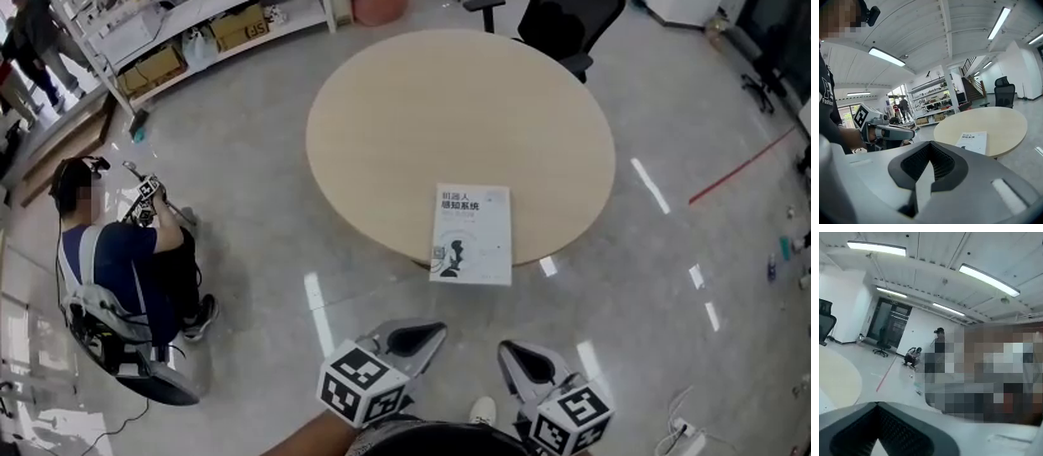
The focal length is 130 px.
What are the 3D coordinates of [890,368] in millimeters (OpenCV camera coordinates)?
(-1166, 749, 3683)

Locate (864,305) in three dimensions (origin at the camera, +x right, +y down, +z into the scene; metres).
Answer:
(-2.492, -1.582, 4.401)

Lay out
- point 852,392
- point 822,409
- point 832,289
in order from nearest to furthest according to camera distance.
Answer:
point 822,409, point 852,392, point 832,289

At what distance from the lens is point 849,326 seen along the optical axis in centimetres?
374.3

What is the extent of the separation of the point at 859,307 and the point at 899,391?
3457 millimetres

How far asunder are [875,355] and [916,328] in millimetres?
2088

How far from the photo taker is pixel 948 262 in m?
2.675

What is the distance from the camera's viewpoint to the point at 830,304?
113.0 centimetres

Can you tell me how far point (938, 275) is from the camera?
11.192ft

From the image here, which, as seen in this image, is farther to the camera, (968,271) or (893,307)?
(893,307)

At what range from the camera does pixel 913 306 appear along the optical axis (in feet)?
17.834

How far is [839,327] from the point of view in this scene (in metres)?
3.533

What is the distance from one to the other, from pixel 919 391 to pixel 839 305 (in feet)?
12.458

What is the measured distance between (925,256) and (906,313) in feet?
9.816

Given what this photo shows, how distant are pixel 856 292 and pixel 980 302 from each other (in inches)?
163.53

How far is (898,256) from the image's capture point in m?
2.660

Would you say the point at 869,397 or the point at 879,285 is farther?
the point at 879,285

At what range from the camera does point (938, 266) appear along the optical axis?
2.868 m

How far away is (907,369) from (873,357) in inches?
51.34

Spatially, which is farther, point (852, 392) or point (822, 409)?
point (852, 392)

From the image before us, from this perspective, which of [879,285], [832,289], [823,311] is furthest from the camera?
[879,285]

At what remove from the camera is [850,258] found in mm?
2895

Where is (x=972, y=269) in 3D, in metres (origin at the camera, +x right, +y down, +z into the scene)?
(0.771, -1.216, 2.116)
